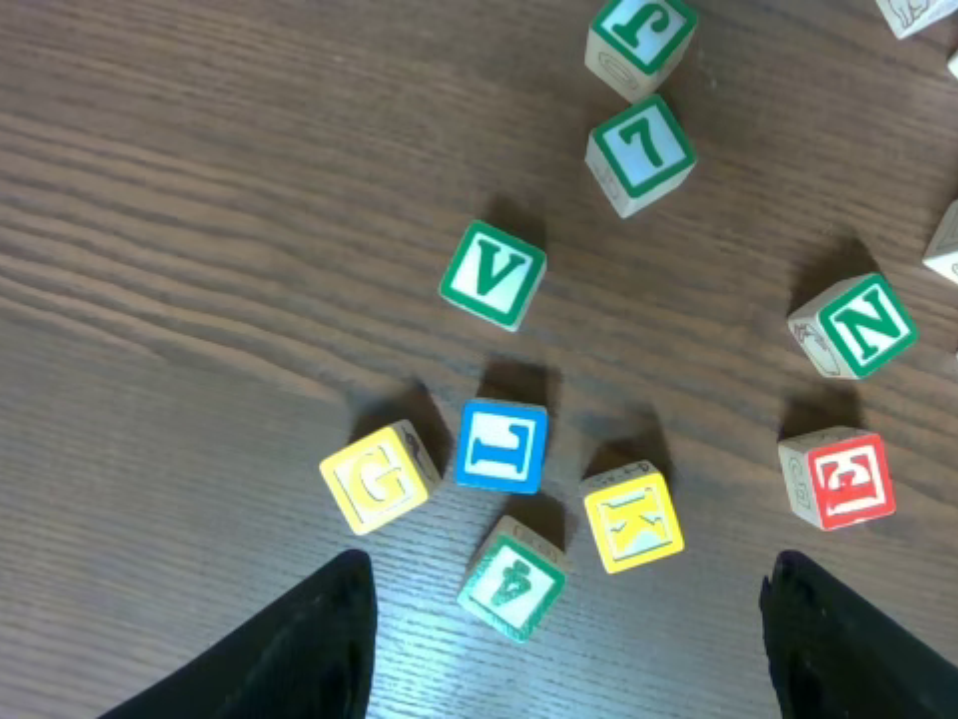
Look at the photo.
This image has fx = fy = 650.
(1) Straight-line distance, gripper fingertips to the yellow block at pixel 629,508, in cm? Tell me briefly.
Solution: 14.2 cm from the fingertips.
(2) Is the blue block at pixel 505,428 on the left or right of the gripper as seen in the photo? Tell me briefly.
Solution: Looks like left.
(3) How far does the TCP still need to travel forward to reach the level of the blue block at pixel 505,428, in cm? Tell me briefly.
Solution: I'd say 12.7 cm.
